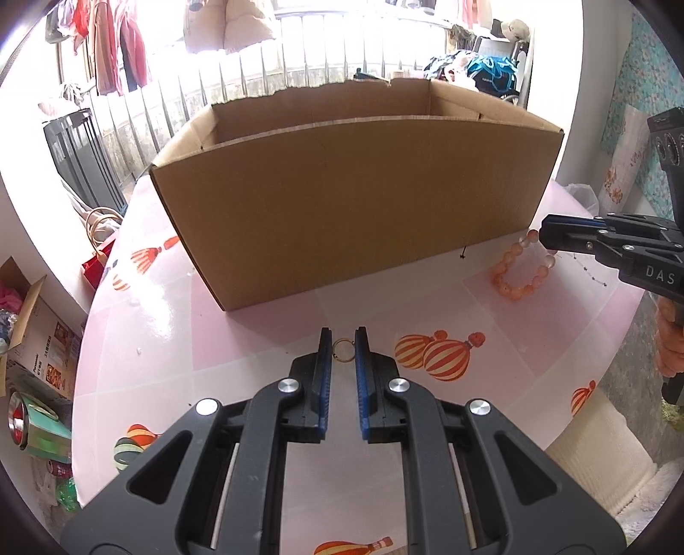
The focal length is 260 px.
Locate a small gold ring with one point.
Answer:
[343, 349]

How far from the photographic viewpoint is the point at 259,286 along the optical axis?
6.44 inches

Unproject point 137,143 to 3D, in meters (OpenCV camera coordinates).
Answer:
(-1.520, -0.953, 1.298)

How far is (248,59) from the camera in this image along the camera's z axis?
1233 millimetres

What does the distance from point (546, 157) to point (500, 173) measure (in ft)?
0.20

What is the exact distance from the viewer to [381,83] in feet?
0.88

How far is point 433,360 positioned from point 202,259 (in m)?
0.15

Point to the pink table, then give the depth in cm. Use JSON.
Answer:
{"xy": [256, 341], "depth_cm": 15.7}

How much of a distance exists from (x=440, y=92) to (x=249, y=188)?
305 millimetres

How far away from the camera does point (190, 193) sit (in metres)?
0.10

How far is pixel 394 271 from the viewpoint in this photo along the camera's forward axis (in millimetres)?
193

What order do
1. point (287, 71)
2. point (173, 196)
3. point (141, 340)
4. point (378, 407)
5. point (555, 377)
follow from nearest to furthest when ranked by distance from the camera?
point (378, 407) → point (173, 196) → point (555, 377) → point (141, 340) → point (287, 71)

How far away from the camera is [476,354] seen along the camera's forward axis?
0.14 metres

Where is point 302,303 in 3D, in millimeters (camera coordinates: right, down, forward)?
(-28, 21, 176)

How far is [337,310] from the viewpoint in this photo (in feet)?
0.56

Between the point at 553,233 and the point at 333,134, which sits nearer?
the point at 333,134

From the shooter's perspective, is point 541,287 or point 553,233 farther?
point 541,287

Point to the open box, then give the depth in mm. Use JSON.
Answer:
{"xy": [350, 222], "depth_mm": 148}

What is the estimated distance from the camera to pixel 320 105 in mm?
270

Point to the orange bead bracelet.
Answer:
(522, 273)

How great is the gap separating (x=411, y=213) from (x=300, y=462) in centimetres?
15.6
